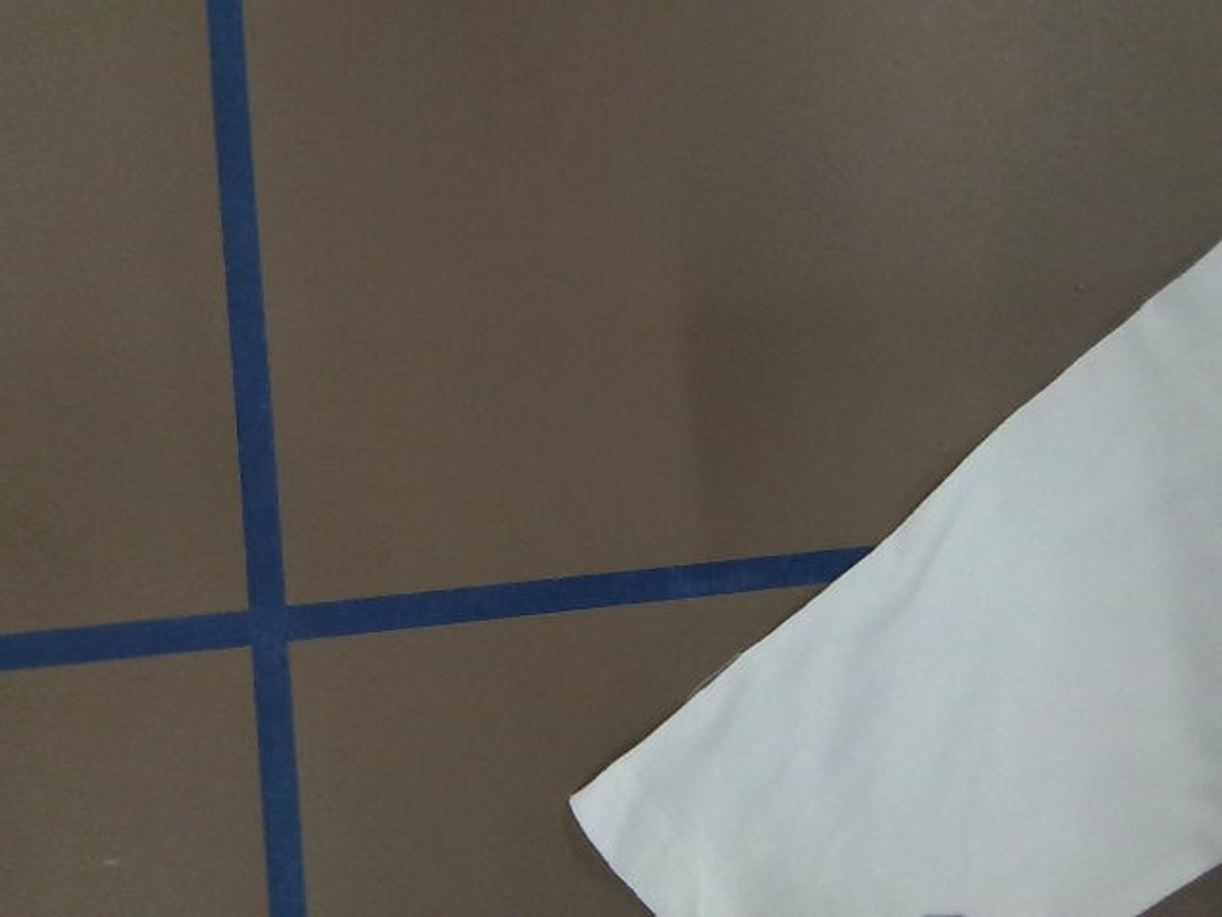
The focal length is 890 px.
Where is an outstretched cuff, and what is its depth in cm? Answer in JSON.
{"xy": [953, 763], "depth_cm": 27.0}
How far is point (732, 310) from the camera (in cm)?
26.8
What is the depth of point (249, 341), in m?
0.25
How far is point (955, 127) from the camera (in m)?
0.28
